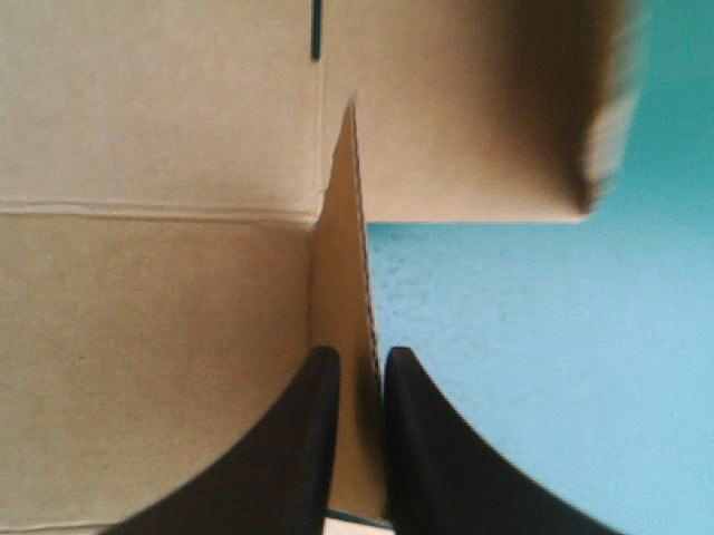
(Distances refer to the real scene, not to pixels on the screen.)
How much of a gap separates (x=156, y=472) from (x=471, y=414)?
15.0 cm

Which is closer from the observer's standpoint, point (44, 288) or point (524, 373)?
point (44, 288)

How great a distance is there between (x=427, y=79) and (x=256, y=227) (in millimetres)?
115

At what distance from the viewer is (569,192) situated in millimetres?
305

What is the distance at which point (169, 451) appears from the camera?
0.221 metres

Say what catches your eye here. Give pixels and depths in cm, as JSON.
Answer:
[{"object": "box", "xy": [156, 311], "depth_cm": 22.1}]

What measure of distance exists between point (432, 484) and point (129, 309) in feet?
0.577

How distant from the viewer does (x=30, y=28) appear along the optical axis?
0.207 metres

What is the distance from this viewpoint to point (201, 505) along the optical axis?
6.4 cm

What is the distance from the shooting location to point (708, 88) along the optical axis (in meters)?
0.348

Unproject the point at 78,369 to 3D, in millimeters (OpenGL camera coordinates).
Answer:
(-104, -48, -208)

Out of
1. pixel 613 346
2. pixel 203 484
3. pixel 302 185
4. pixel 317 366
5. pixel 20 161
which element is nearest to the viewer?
pixel 203 484

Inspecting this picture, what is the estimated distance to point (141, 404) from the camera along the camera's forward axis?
0.713ft

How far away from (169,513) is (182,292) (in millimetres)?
171

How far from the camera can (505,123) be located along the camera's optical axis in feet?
0.958

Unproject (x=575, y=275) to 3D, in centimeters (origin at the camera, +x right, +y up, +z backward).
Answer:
(12.2, -1.9, -30.9)

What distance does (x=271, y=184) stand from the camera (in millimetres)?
243

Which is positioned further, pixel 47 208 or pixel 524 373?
pixel 524 373
